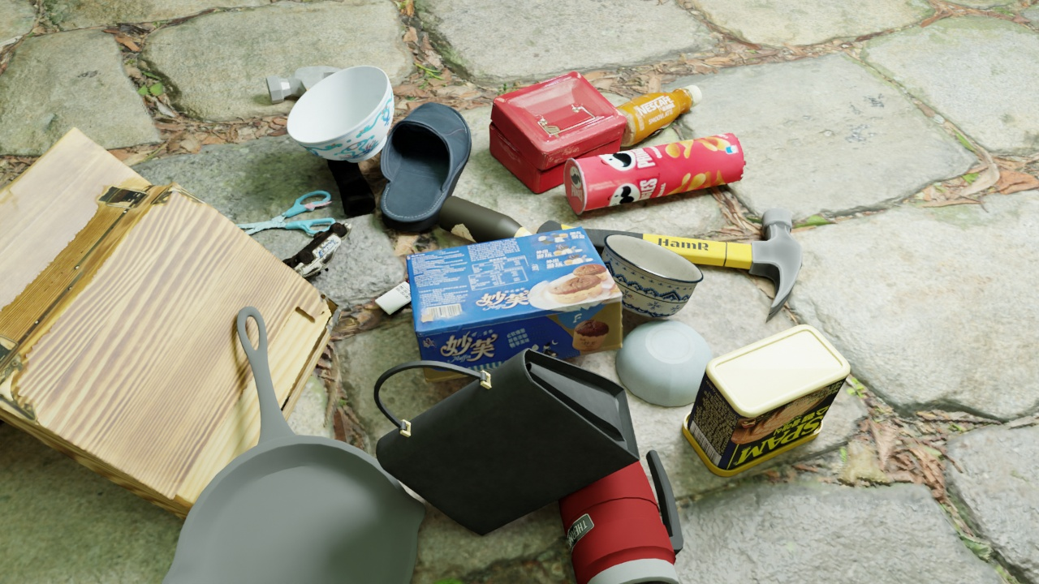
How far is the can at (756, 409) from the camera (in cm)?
72.1
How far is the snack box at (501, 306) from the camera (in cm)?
78.6
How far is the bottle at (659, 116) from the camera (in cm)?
109.3
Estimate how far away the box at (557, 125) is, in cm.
103.4
